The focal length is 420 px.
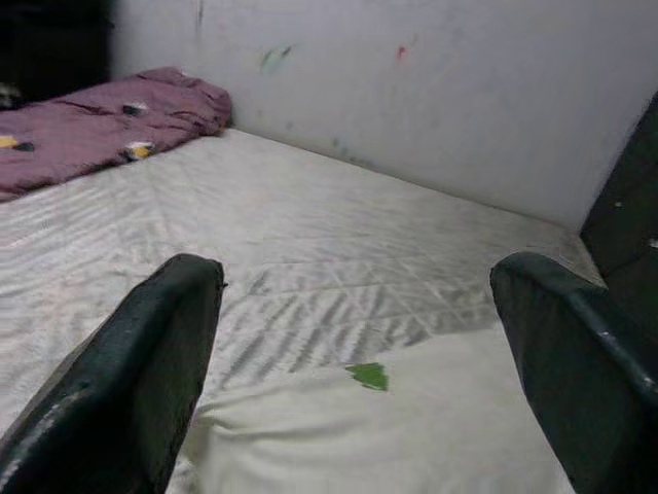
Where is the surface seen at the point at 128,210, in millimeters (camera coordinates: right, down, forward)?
(-439, -70, 906)

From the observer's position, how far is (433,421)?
380mm

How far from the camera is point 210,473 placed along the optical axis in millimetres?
402

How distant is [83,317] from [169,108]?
0.969 meters

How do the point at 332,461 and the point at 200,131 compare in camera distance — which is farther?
the point at 200,131

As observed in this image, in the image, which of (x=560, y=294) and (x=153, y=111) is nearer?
(x=560, y=294)

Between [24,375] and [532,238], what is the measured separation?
1184 mm

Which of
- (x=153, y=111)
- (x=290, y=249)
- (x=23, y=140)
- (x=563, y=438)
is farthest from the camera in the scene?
(x=153, y=111)

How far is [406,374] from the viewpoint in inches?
17.19

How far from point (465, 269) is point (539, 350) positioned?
36.43 inches

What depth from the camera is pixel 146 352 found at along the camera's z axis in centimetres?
6.1

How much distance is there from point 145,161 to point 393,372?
3.232 feet

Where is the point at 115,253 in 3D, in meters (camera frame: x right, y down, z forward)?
(-0.394, 0.020, 0.767)

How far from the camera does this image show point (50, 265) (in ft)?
2.319

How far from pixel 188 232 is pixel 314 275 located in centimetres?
28.4

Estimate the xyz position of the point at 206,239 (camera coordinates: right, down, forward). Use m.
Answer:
(-0.256, -0.007, 0.863)

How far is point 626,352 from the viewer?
0.202 feet

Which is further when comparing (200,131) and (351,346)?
(200,131)

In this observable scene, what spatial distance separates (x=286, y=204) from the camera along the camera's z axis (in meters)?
1.081

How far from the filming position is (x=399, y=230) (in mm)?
1079

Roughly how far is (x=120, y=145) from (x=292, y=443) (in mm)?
1062

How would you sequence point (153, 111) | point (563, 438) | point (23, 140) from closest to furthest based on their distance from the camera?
1. point (563, 438)
2. point (23, 140)
3. point (153, 111)

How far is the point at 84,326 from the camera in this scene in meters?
0.606
